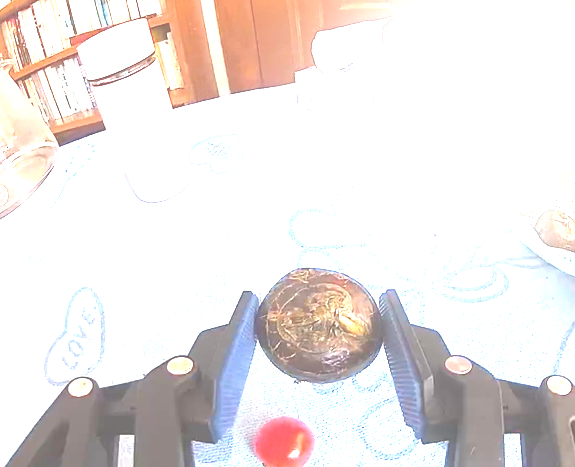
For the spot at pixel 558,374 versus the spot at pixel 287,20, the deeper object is the spot at pixel 287,20.
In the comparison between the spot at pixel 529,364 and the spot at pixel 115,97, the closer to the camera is the spot at pixel 529,364.
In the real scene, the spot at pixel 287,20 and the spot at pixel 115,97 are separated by 0.979 meters, point to point.
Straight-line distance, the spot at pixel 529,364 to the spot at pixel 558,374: 0.022 meters.
